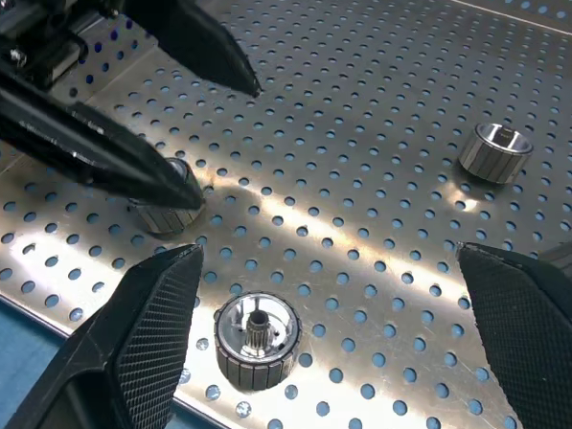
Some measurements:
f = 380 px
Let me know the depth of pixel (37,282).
about 18.8 cm
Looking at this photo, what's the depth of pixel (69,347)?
about 6.1 cm
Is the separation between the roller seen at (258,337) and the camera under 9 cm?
no
